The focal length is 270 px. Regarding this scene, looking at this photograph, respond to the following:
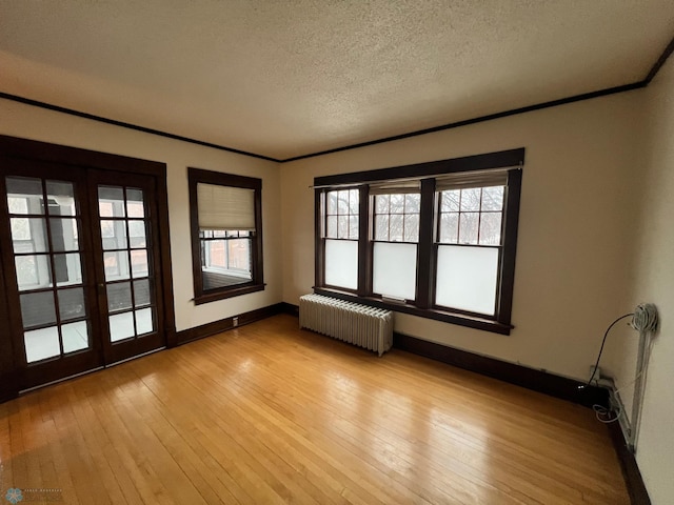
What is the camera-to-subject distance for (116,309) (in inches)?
121

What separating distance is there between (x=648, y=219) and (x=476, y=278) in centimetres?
138

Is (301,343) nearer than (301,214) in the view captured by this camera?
Yes

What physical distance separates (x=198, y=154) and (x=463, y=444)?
13.9 ft

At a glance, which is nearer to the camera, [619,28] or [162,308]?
[619,28]

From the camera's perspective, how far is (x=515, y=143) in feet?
8.55

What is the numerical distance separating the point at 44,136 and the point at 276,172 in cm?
274

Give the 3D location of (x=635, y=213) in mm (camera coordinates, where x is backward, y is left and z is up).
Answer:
(-2119, -2335, 309)

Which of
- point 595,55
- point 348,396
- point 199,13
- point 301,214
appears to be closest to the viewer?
point 199,13

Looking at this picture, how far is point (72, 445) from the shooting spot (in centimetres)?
196

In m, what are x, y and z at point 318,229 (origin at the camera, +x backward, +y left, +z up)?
(-4.29, 0.29, 0.36)

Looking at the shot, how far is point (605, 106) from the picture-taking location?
2199mm

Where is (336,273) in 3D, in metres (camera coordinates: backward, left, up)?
(-4.24, 0.01, -0.32)

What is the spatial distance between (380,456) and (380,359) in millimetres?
1430

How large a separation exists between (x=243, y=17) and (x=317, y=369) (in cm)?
305

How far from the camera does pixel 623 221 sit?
86.3 inches

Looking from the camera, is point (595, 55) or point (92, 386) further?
point (92, 386)

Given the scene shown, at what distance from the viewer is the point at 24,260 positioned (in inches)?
98.6

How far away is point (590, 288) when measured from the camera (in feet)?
7.76

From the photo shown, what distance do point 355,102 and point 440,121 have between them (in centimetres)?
103

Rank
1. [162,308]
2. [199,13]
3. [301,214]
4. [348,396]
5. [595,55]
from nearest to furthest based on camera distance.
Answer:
[199,13], [595,55], [348,396], [162,308], [301,214]

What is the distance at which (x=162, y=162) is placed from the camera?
10.8 feet

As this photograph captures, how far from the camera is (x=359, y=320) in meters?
3.53
